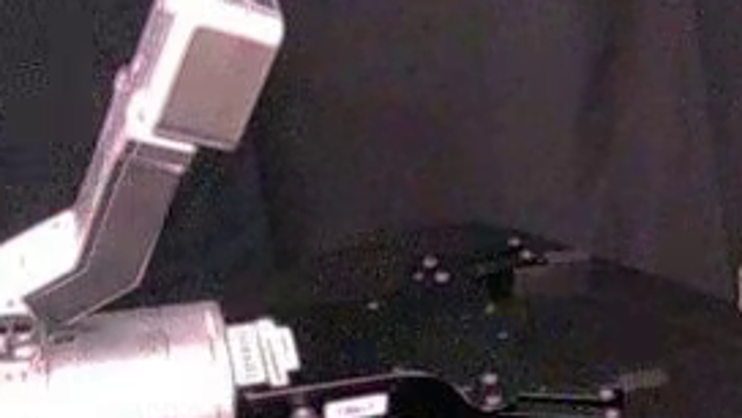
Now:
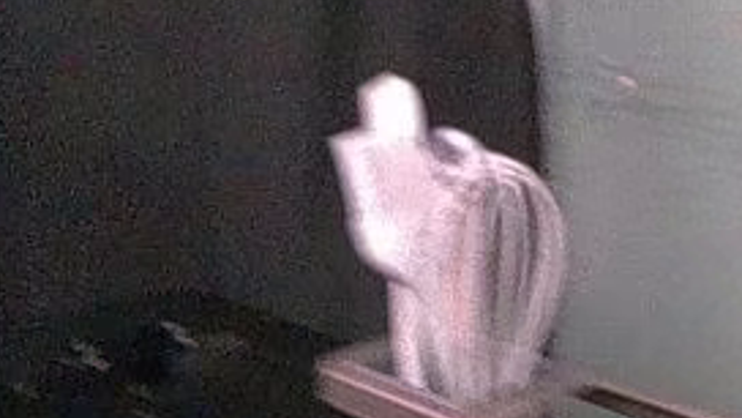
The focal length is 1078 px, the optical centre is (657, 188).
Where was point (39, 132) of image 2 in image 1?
[330, 58]
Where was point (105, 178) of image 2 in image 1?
[392, 105]
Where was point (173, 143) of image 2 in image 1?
[456, 67]
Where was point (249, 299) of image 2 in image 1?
[532, 230]
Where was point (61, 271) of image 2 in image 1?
[354, 202]
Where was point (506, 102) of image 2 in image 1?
out of view
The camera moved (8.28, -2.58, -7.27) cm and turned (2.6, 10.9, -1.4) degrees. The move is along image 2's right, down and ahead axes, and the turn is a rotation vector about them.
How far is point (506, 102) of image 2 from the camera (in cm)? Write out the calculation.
Match in image 1: out of view, so can't triangulate
Depth by eye ≈ 101.0 cm
